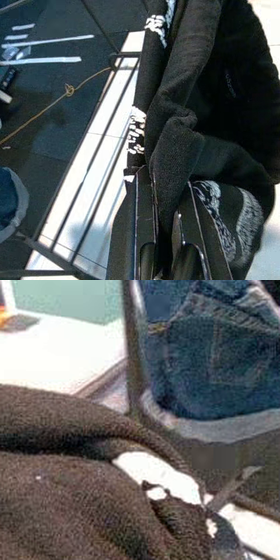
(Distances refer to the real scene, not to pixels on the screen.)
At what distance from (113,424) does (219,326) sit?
413 millimetres

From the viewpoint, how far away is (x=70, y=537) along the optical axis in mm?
70

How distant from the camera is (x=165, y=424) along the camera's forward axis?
1.889 feet

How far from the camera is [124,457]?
0.085 metres

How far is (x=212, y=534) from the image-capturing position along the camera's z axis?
0.088 m

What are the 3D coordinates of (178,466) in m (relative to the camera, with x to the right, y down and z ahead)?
(0.006, 0.008, 0.092)

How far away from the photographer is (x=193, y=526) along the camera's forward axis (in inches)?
3.05

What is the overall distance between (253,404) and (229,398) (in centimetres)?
3.0

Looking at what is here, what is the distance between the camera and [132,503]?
74mm

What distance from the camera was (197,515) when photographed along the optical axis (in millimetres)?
80

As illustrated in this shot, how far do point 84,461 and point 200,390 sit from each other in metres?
0.462

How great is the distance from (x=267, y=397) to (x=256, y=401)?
1.2cm

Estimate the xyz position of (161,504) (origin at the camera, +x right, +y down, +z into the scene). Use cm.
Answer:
(0.3, 1.2, 7.7)

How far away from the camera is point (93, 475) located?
0.079m

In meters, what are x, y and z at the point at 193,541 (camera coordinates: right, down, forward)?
(0.007, 0.017, 0.076)

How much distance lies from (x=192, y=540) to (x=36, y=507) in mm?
22

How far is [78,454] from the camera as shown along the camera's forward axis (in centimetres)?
9.0

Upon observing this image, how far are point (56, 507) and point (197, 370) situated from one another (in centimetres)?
46.0
